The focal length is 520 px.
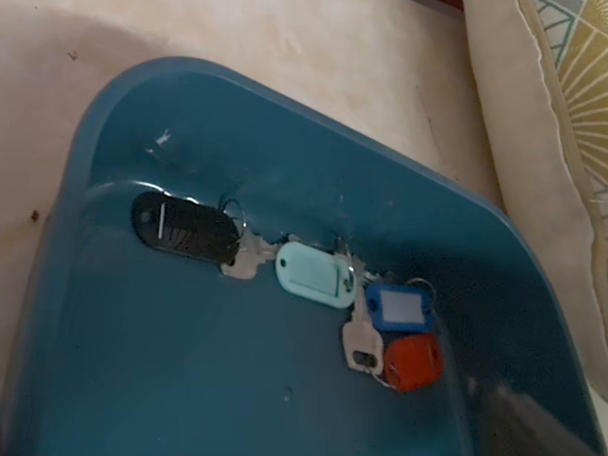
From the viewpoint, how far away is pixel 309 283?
10.08 inches

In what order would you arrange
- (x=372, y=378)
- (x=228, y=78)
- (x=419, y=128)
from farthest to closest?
(x=419, y=128) > (x=372, y=378) > (x=228, y=78)

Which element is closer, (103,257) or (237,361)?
(103,257)

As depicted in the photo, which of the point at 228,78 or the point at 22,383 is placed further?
the point at 228,78

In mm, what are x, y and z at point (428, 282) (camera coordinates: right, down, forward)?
(66, 25, 309)

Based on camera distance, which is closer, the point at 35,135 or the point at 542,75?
the point at 35,135

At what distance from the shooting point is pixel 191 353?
0.206 meters

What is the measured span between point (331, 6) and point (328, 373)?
248 mm

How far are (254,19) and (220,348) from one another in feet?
0.622

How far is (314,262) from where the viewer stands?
0.260 metres

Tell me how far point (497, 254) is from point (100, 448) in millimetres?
205

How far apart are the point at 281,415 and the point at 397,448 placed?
0.221 feet

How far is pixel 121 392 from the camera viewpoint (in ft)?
0.601

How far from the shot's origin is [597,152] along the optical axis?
32.7cm

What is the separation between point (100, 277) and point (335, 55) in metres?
0.235

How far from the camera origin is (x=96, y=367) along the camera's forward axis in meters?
0.179

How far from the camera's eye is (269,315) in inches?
9.35

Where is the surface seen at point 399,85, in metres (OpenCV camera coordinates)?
(0.072, -0.103, 0.402)

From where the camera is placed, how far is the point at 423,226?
27.4cm

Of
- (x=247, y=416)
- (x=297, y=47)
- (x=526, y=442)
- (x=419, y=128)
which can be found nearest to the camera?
(x=526, y=442)

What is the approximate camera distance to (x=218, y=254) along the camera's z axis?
0.222m

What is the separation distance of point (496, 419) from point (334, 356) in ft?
0.518

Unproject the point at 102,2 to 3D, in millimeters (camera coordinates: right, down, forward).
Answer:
(-98, -102, 233)
